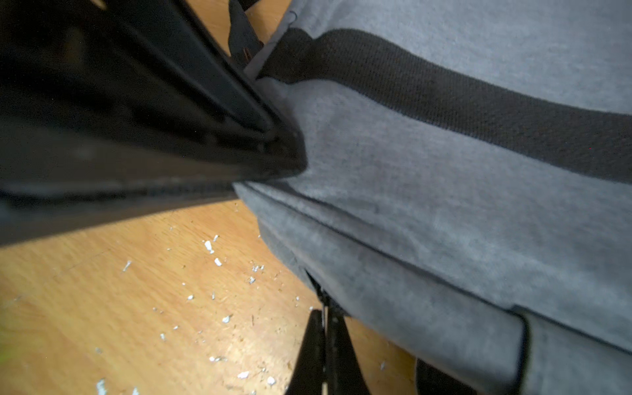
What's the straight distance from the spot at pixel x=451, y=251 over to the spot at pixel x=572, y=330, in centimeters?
Straight line: 4.2 centimeters.
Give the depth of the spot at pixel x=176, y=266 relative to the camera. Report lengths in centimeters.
Estimated at 18.4 centimeters.
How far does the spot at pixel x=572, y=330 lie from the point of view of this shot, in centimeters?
The depth is 7.0 centimeters.
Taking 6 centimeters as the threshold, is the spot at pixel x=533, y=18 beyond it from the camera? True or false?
True.
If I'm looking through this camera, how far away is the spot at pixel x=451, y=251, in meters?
It's 0.076 meters away.
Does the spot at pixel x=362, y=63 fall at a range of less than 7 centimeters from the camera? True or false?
False.
